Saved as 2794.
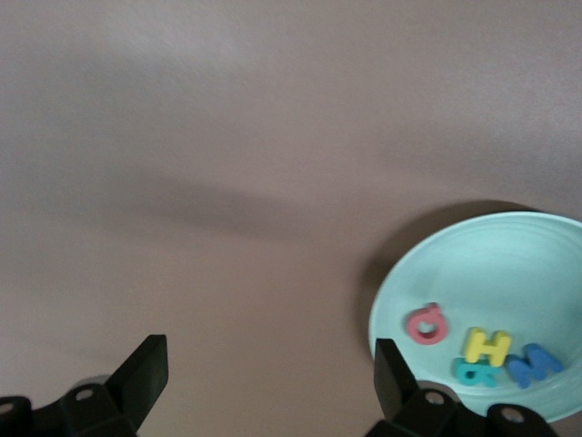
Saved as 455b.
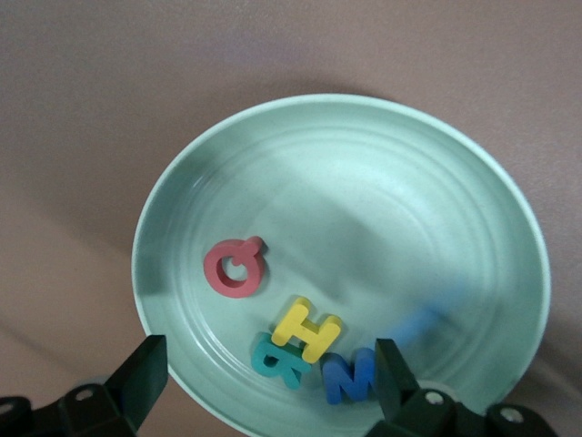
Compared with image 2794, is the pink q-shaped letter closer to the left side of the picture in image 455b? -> yes
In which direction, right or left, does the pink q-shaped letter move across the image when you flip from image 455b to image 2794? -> right
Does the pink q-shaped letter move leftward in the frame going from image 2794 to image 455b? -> yes
